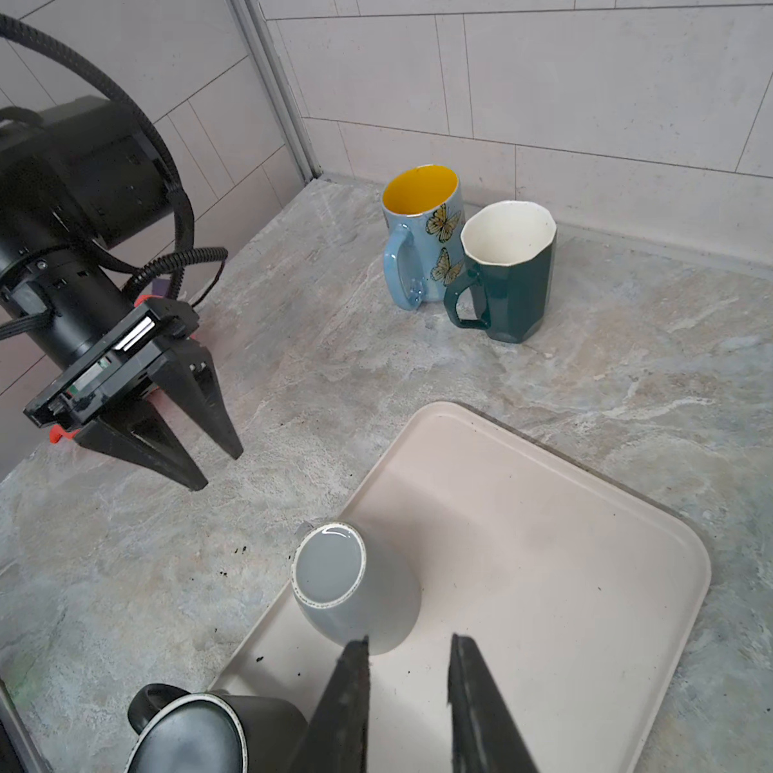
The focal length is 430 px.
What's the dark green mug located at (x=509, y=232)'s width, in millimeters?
82

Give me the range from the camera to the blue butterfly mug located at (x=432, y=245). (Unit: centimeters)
45.8

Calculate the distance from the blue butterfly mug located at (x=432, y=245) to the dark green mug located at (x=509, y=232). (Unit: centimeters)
8.2

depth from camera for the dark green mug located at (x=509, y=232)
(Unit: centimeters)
42.3

